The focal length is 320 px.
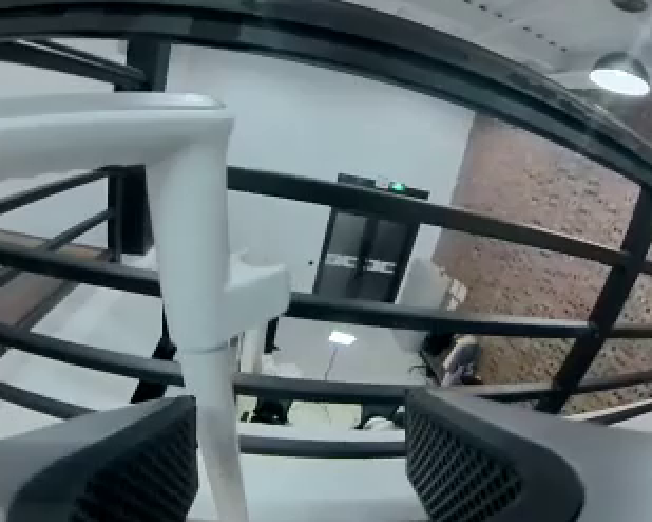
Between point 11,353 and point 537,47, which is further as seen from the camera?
point 537,47

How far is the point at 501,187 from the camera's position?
501.0cm

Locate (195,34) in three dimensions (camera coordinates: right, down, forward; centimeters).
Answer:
(-15.3, -27.1, 31.0)

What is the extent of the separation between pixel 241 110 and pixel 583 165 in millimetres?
5208

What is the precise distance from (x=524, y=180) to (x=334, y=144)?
323.2 centimetres

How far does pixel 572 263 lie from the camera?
3530mm

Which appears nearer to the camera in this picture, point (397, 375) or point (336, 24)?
point (336, 24)

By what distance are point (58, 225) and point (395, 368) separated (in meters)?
5.783

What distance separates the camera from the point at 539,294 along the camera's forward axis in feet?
13.143

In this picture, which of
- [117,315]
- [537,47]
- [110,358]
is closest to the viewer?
[110,358]

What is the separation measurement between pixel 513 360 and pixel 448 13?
476.1cm

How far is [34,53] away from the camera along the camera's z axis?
0.489 metres

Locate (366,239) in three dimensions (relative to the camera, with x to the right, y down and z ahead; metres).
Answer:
(0.835, -0.436, 6.569)

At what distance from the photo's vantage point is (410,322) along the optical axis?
1.748 feet

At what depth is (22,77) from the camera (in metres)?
1.501

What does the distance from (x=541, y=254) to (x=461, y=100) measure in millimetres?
4631

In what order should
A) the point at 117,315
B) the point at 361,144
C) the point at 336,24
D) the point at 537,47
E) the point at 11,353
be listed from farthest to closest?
the point at 361,144 > the point at 537,47 > the point at 117,315 > the point at 11,353 > the point at 336,24

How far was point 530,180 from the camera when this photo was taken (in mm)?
4398

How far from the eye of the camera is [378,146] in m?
5.638

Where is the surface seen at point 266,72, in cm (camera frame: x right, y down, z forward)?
(-95.5, -316.2, 477.1)

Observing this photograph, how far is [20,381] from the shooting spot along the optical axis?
1.999ft

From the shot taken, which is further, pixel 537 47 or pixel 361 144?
pixel 361 144

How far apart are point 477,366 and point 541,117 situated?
5.322 metres
